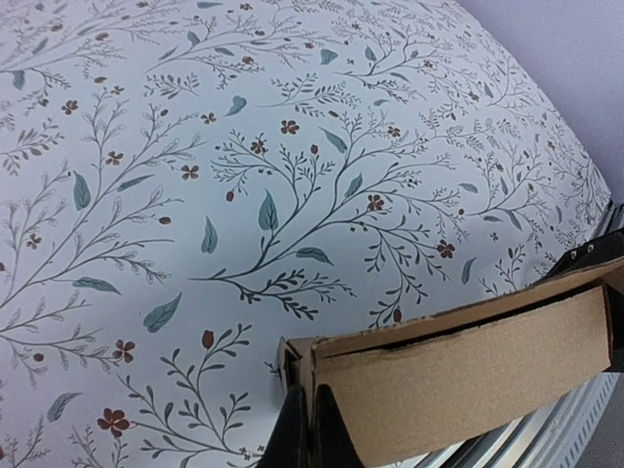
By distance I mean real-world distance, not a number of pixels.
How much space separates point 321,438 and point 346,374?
0.046 meters

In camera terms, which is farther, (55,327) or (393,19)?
(393,19)

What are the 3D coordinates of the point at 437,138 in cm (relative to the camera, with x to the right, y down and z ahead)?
(13.4, -9.4, 32.2)

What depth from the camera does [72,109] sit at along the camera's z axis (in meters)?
0.225

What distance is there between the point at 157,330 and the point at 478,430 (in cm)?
18.2

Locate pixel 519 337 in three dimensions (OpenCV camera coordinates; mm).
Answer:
(93, 48, 122)

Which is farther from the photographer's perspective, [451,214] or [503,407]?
[451,214]

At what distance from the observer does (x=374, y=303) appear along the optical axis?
0.757 ft

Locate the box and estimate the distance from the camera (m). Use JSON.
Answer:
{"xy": [468, 370], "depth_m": 0.115}

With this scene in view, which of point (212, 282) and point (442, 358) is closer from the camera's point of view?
point (442, 358)

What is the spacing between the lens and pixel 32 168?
0.197 meters

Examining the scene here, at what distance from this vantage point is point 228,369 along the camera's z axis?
188 millimetres

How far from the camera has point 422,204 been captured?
0.918ft

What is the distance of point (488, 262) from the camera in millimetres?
277

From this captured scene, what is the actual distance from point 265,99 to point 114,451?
0.963 ft

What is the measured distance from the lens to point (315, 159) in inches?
10.50

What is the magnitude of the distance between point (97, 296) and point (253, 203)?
0.416 ft

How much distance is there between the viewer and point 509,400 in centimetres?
11.4
